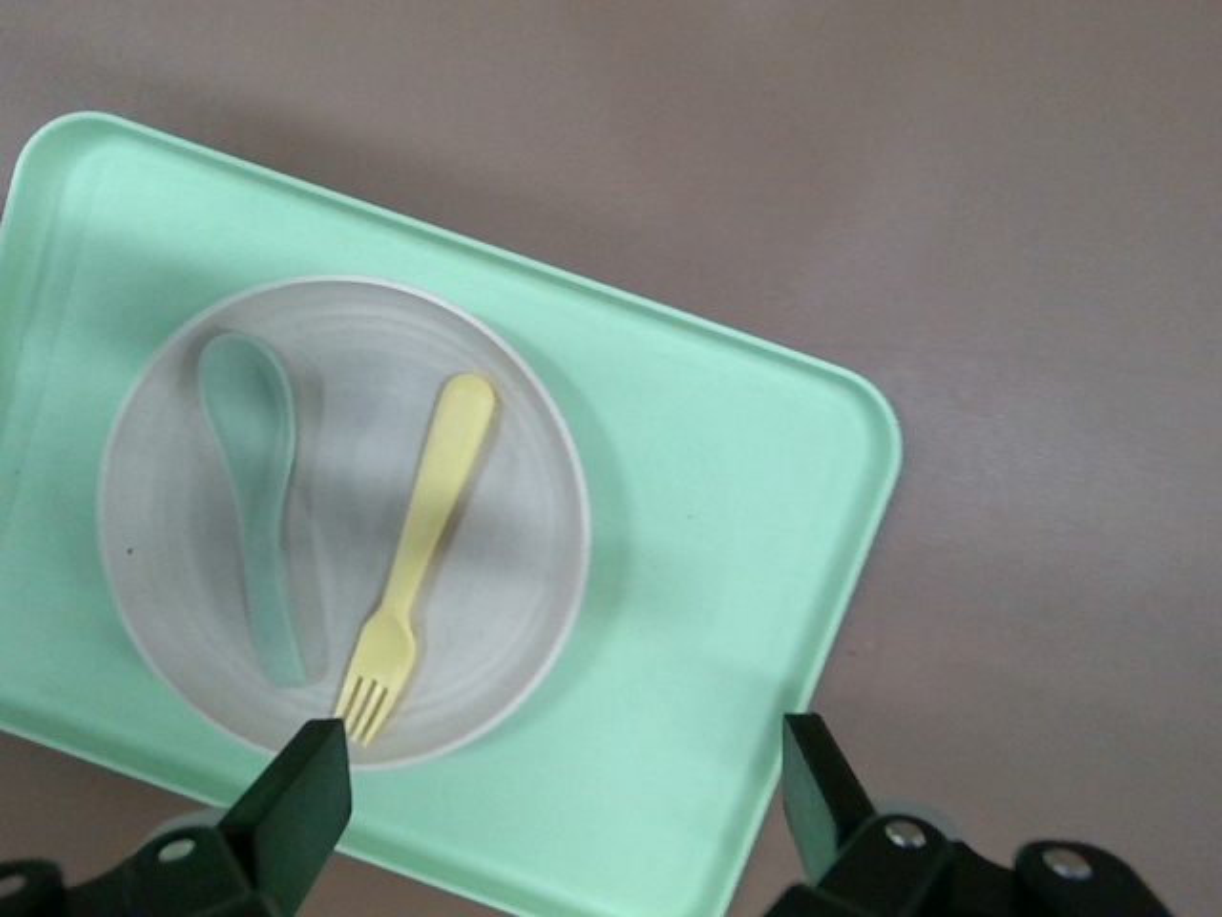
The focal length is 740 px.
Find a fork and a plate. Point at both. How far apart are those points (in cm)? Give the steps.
Fork: at (384, 658), depth: about 30.9 cm
Plate: at (367, 344), depth: about 29.9 cm
Gap in the image plane: about 13.0 cm
Depth gap = 30.9 - 29.9 = 1.0 cm
Distance = sqrt(gap in the image plane^2 + depth gap^2) = sqrt(13.0^2 + 1.0^2) = 13.0 cm
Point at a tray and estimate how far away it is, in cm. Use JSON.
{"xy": [739, 459], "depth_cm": 30.4}
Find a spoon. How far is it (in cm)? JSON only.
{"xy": [239, 373], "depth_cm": 29.0}
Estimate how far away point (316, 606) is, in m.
0.312
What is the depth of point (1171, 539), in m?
0.302
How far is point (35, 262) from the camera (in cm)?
30.4
